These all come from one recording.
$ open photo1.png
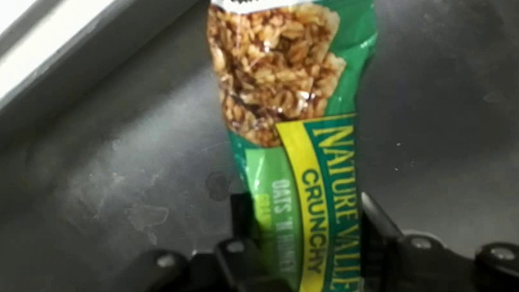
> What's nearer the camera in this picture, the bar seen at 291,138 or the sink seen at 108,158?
the bar
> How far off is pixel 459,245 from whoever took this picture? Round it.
36 centimeters
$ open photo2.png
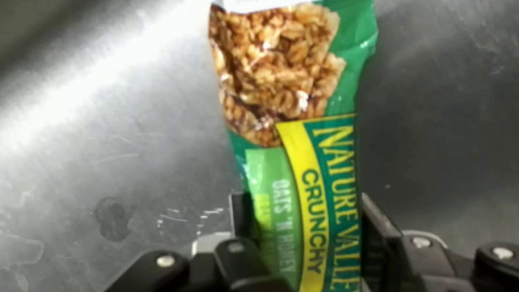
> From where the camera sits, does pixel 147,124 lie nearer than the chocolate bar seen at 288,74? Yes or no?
no
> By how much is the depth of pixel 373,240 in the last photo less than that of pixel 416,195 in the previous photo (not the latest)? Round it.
20 centimeters
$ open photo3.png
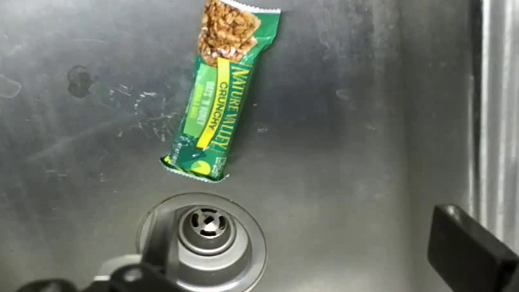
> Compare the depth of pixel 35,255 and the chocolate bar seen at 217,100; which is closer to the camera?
the chocolate bar seen at 217,100
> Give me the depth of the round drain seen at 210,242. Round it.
44 centimeters
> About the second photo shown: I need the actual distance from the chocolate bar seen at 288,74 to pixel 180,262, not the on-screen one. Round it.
6 centimeters
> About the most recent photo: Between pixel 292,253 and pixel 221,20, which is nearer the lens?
pixel 221,20
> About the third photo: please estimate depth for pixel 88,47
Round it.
34 centimeters
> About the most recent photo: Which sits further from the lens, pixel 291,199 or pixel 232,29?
pixel 291,199
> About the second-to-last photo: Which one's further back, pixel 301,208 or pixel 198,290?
pixel 301,208
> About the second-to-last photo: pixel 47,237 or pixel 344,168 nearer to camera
pixel 344,168
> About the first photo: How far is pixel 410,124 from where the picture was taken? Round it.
33 centimeters
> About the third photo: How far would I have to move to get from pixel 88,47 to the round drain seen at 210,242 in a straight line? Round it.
21 centimeters
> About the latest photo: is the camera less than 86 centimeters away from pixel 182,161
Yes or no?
yes
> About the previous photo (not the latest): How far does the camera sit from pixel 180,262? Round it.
12 centimeters
